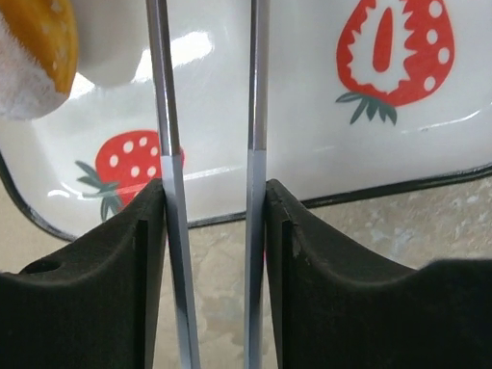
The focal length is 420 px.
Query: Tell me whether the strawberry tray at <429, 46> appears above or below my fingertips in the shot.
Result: above
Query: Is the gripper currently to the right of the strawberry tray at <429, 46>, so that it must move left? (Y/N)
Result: N
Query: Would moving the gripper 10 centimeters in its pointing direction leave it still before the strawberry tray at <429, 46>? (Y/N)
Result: N
